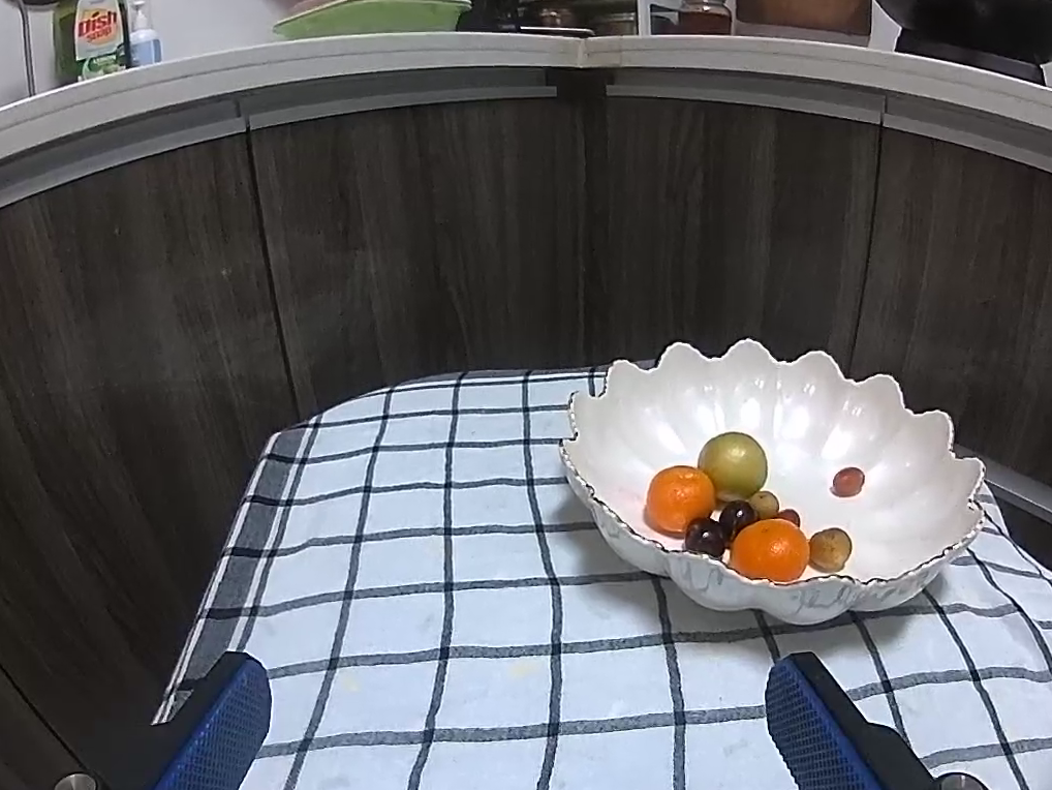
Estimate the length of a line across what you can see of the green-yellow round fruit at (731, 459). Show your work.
Physical size ≈ 4.7 cm
Endpoints: (716, 435), (754, 494)
Size in the image = √((754 - 716)² + (494 - 435)²) = 70 px
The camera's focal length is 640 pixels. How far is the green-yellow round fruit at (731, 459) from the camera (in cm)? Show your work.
Depth = focal length × physical size / size in the image = 640 × 4.7 / 70 = 43.0 cm
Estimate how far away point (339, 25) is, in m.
0.740
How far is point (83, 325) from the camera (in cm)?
42.0
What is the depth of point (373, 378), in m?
0.668
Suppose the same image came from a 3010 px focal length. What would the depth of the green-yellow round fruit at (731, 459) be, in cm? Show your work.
Depth = focal length × physical size / size in the image = 3010 × 4.7 / 70 = 202.1 cm
